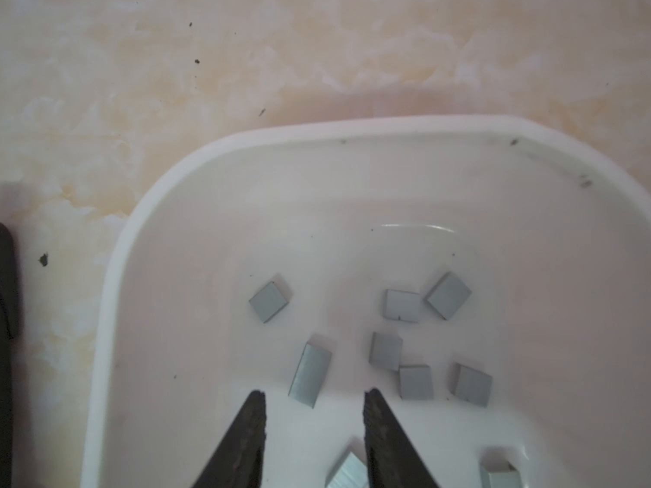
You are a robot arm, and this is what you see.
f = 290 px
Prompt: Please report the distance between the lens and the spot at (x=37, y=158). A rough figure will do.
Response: 162 mm.

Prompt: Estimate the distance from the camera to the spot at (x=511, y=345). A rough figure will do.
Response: 134 mm.

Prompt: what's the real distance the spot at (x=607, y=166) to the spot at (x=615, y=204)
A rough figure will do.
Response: 10 mm.

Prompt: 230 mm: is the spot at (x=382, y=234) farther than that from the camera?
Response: Nope.

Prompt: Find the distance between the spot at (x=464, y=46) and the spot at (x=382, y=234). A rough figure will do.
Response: 115 mm.

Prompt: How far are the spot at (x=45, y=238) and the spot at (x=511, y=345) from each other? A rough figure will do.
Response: 244 mm.

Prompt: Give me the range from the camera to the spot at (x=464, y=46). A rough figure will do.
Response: 167 mm.

